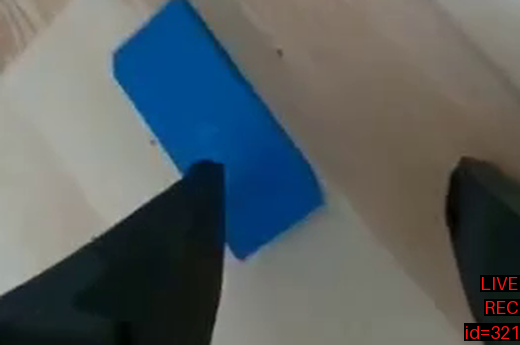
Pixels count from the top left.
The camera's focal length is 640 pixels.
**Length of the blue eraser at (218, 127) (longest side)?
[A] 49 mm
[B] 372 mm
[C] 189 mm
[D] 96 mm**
[A]

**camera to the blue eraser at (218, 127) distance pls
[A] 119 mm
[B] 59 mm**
[A]

